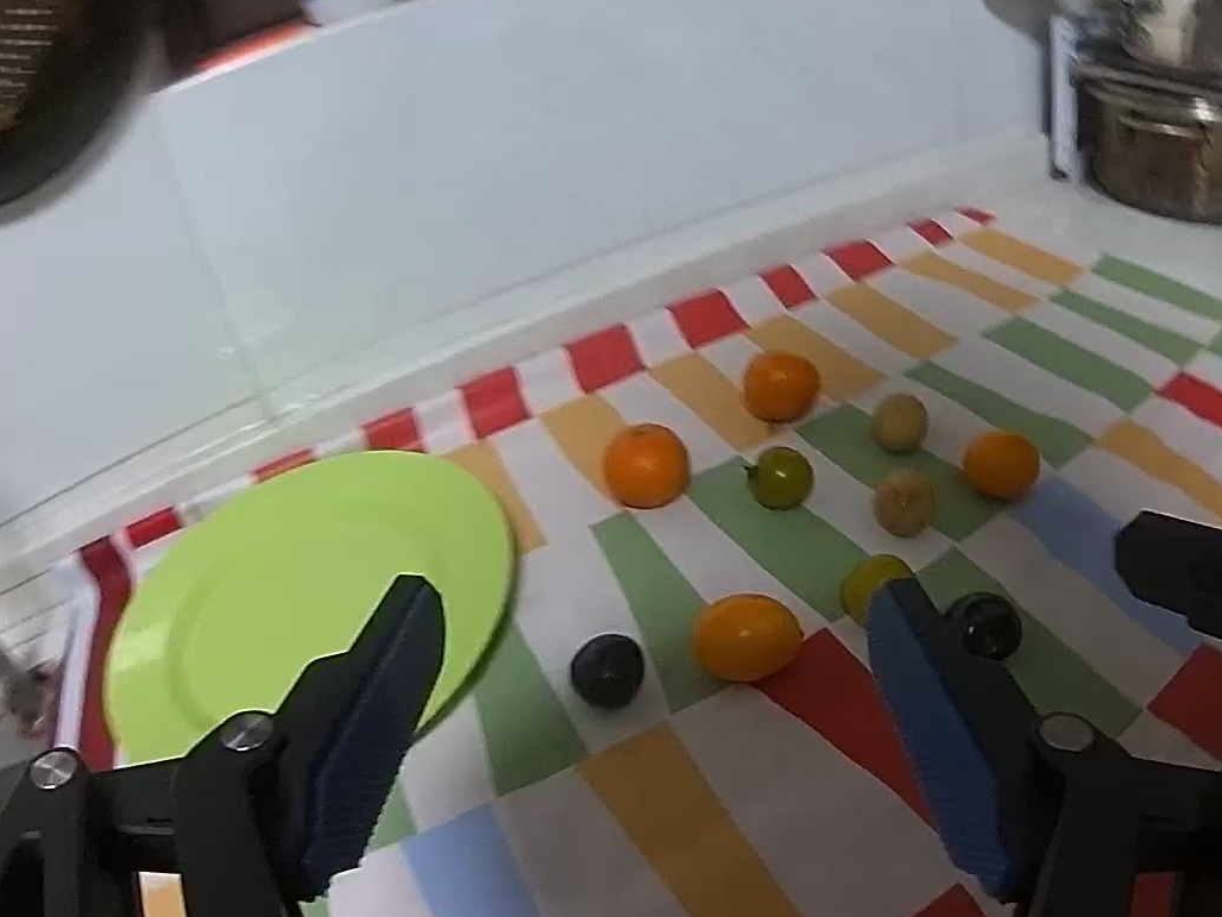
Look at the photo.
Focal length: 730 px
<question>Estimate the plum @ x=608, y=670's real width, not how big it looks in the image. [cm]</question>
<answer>Roughly 2.7cm.</answer>
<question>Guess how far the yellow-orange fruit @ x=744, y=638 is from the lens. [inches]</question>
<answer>About 9.4in from the camera.</answer>
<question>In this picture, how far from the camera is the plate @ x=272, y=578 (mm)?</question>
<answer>Its depth is about 328mm.</answer>
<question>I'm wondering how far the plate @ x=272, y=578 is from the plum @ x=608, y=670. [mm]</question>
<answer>The distance is about 198mm.</answer>
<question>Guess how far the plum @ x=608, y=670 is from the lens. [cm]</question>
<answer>I'd estimate 24.3cm.</answer>
